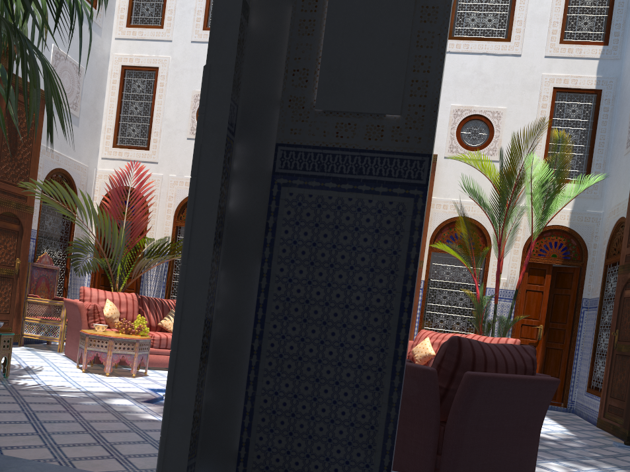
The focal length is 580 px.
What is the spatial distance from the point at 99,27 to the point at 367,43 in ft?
20.1

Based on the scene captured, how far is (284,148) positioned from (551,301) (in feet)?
16.7

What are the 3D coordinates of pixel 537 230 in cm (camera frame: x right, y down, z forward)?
(199, -4, 525)

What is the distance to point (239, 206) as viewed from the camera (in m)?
1.84

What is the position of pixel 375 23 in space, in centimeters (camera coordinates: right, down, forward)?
(18, -61, 182)

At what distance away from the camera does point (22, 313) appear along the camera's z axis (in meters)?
5.79

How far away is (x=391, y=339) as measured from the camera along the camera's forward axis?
1675mm

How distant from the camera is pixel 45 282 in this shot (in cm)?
609

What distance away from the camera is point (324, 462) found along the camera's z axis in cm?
165

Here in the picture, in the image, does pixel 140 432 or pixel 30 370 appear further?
pixel 30 370

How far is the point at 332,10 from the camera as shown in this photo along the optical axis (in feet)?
6.08

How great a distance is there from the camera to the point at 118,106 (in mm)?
7199

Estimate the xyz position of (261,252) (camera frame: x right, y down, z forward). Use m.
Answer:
(-0.17, 0.05, 1.80)

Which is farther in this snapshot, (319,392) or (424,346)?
(424,346)

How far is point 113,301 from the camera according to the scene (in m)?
5.46

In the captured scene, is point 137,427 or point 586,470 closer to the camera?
point 137,427

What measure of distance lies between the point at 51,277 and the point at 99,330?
5.81 feet

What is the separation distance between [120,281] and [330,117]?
8.27 metres

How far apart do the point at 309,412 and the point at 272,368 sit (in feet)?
0.58

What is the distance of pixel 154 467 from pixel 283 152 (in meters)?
1.35

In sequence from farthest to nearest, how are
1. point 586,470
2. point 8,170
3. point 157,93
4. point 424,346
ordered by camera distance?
point 157,93 → point 8,170 → point 424,346 → point 586,470

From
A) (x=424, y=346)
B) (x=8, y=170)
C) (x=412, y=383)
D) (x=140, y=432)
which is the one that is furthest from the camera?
(x=8, y=170)

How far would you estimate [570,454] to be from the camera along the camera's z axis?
3.54m
